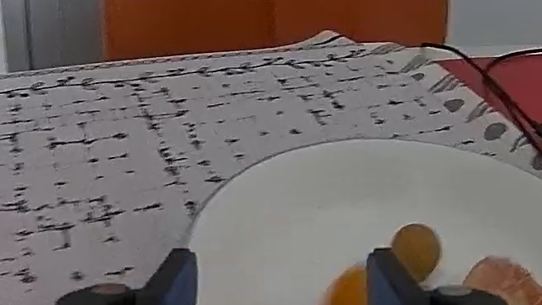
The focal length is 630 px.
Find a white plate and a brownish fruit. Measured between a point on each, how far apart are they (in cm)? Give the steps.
White plate: at (274, 237), depth: about 28.6 cm
Brownish fruit: at (418, 237), depth: about 28.3 cm
Gap in the image plane: about 6.7 cm
Depth gap = 28.6 - 28.3 = 0.3 cm
Total distance = sqrt(gap in the image plane^2 + depth gap^2) = sqrt(6.7^2 + 0.3^2) = 6.7 cm
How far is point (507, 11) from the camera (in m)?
1.123
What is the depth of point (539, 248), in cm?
29.2
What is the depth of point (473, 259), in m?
0.299
